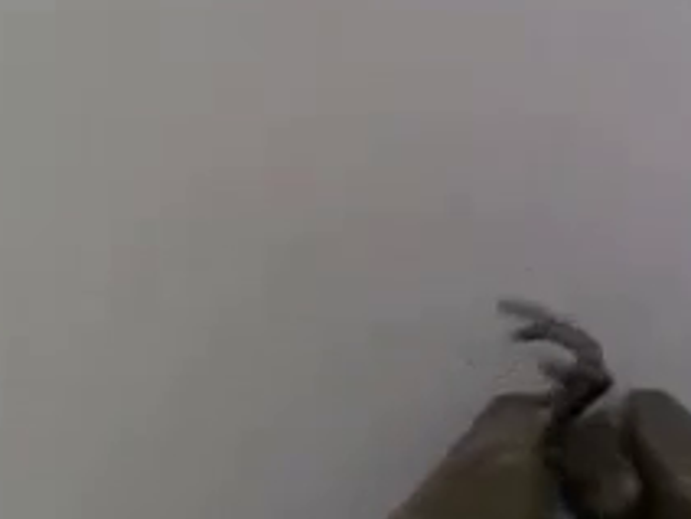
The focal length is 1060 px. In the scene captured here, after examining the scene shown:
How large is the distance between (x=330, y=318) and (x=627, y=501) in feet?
0.109

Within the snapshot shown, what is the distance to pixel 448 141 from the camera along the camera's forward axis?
105mm

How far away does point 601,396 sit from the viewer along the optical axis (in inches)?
4.07

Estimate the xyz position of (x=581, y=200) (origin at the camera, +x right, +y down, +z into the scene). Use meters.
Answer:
(0.024, -0.006, 0.104)

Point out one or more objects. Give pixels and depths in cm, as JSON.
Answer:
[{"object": "tiny black trinket", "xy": [565, 363], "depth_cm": 10.3}]

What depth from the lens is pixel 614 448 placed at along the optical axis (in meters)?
0.099

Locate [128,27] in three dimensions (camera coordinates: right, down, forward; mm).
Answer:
(-21, -23, 108)

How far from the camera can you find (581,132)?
10.5 cm

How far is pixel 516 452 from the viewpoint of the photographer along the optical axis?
88 mm

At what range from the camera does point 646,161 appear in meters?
0.104

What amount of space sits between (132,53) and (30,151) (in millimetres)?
14

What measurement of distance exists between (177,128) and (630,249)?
4.6 cm

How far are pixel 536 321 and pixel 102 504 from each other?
0.046 m

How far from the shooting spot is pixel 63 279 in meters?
0.106

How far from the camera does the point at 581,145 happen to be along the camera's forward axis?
104 millimetres
